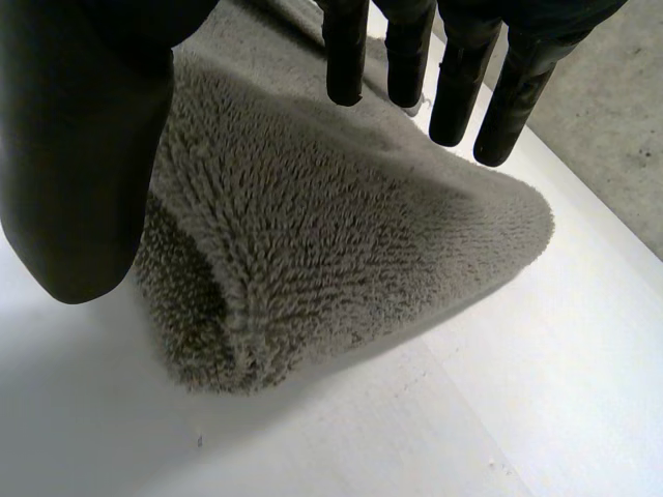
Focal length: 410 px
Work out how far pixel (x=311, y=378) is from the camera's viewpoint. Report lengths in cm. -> Estimated at 12.9 cm.
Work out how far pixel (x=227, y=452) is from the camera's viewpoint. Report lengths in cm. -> Estimated at 10.3 cm.
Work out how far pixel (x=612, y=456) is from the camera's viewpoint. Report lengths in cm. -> Estimated at 19.6 cm.
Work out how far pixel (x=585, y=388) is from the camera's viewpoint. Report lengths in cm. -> Estimated at 22.1 cm.
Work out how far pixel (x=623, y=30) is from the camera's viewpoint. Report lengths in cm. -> Estimated at 53.3 cm.
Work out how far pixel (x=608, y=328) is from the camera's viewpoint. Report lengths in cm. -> Estimated at 28.9 cm.
